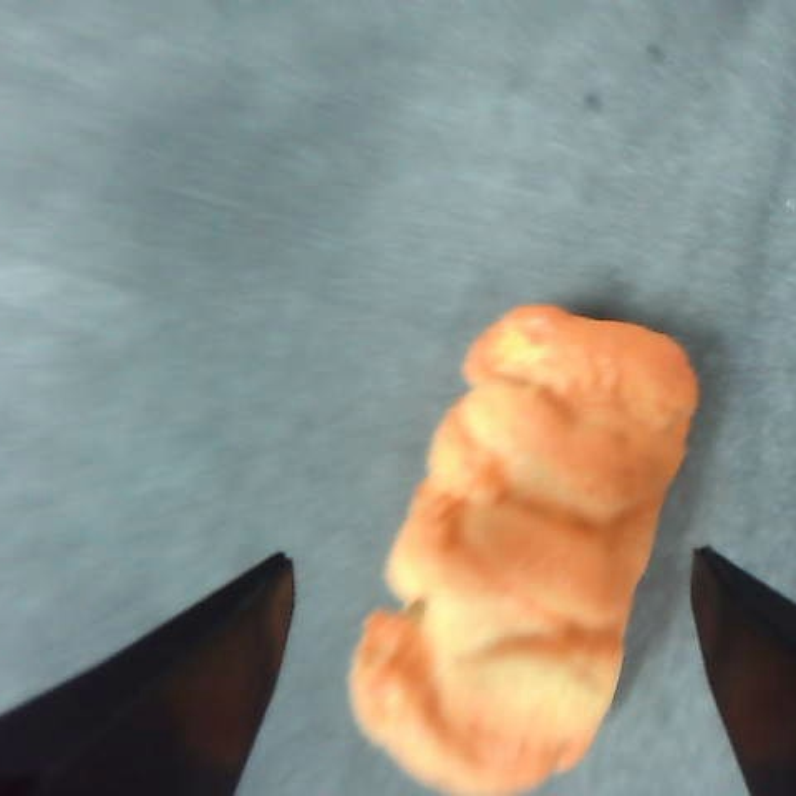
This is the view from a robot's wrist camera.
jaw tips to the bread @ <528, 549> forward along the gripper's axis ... 3.3 cm
